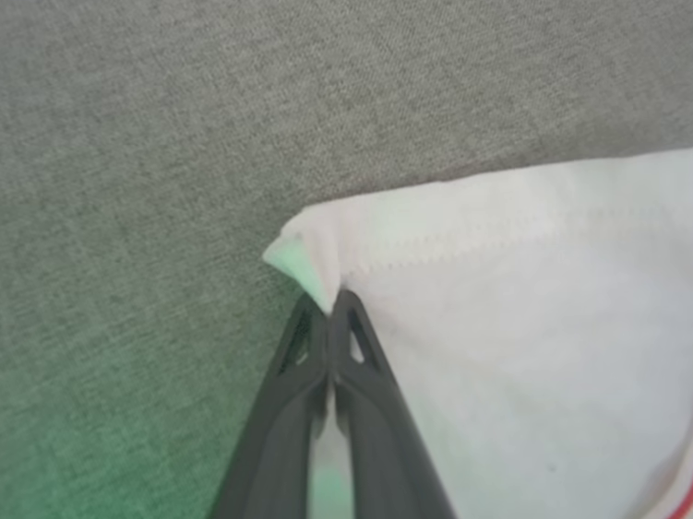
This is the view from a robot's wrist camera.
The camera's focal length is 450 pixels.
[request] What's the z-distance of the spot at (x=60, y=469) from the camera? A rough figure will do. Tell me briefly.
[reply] About 0.10 m from the camera.
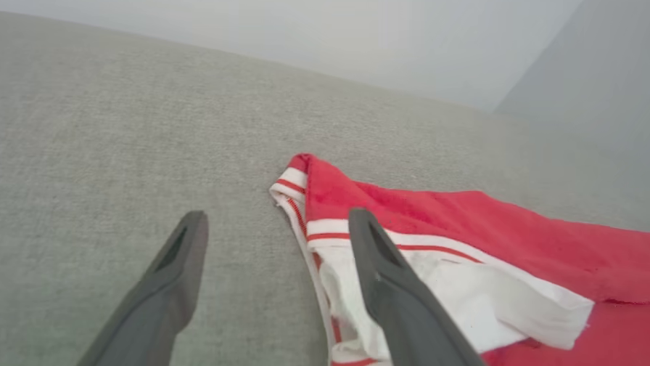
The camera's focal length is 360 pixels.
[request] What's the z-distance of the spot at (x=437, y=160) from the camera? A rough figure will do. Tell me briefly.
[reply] About 0.32 m from the camera.
